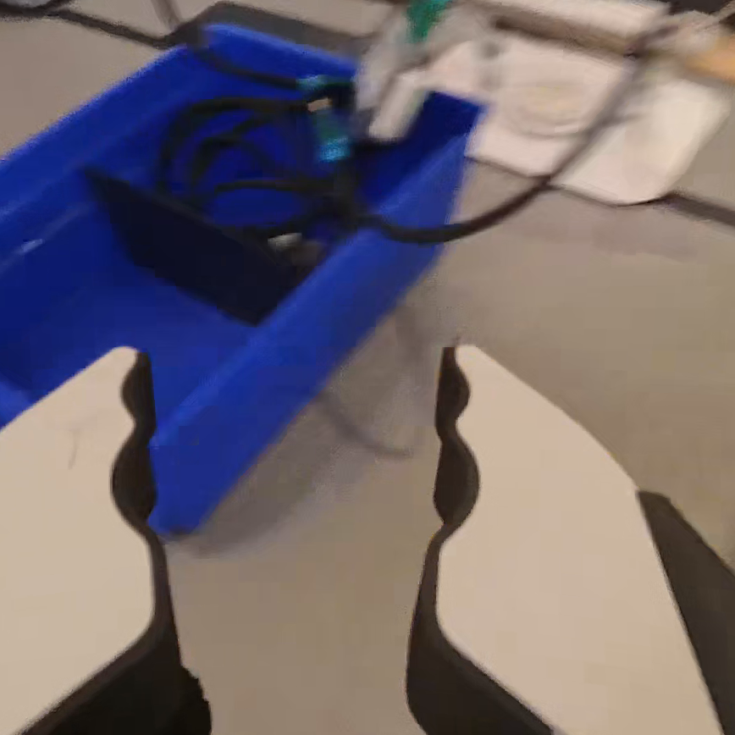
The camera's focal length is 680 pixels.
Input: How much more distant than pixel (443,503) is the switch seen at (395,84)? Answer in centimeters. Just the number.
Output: 23.8
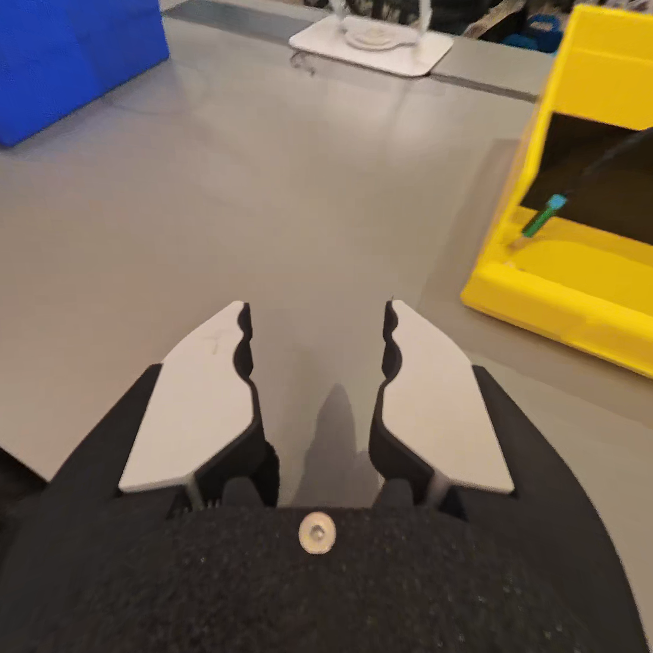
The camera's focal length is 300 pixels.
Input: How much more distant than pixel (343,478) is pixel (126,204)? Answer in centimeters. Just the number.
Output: 10.6
